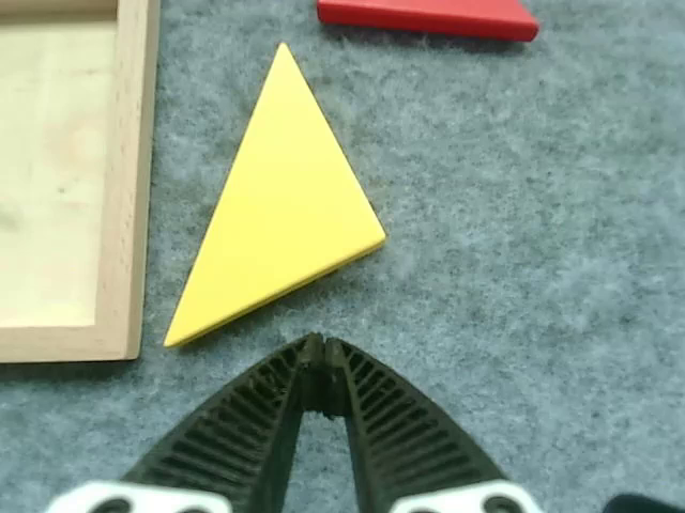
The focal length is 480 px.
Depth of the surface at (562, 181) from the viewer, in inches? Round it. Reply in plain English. In camera coordinates, the surface at (562, 181) has a depth of 6 in.
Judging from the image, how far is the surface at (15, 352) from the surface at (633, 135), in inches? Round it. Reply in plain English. The estimated distance from the surface at (633, 135) to the surface at (15, 352) is 8 in.
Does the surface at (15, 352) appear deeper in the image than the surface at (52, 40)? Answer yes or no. No
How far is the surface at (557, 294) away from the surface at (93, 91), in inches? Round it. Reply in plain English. The segment joining the surface at (557, 294) and the surface at (93, 91) has a length of 6 in.
